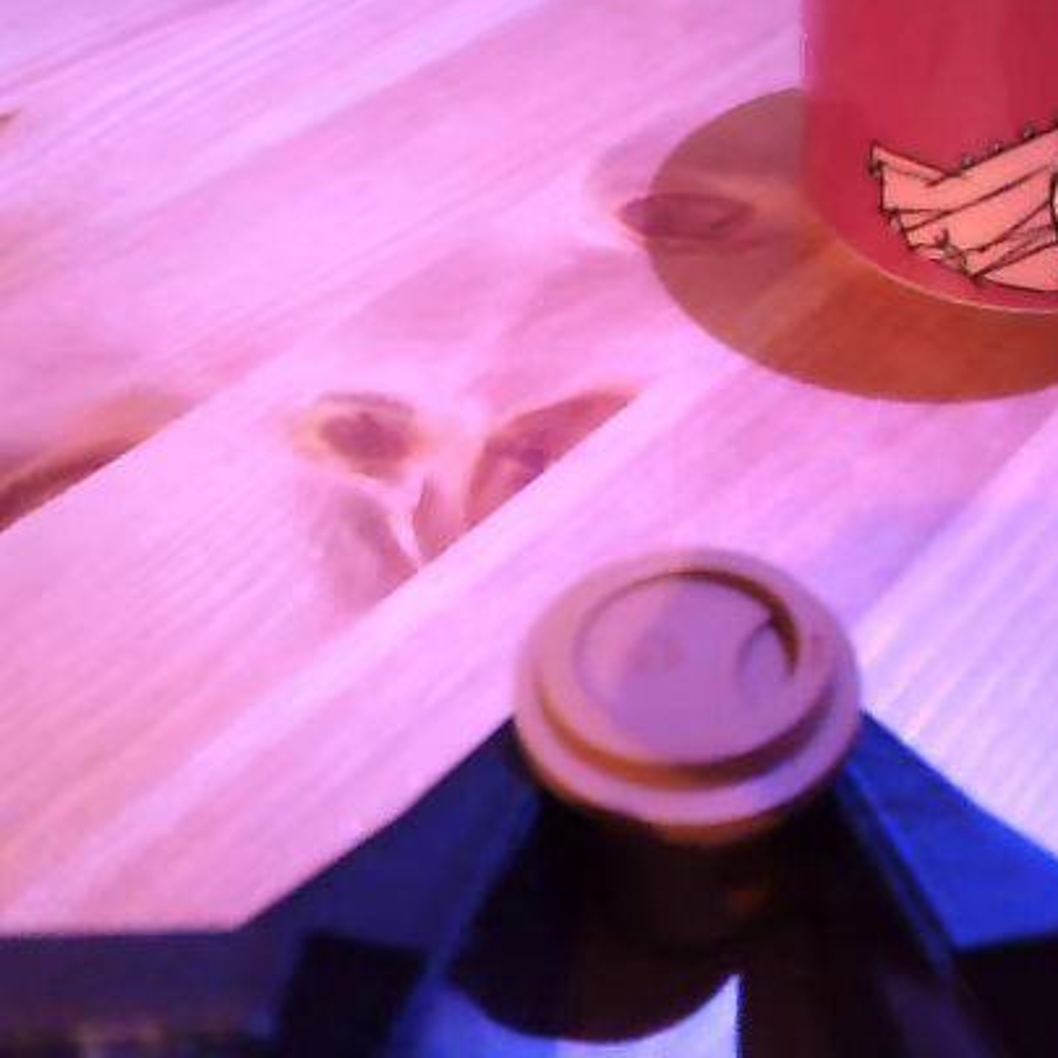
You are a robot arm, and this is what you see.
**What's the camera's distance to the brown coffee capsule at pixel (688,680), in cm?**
It's about 9 cm away.

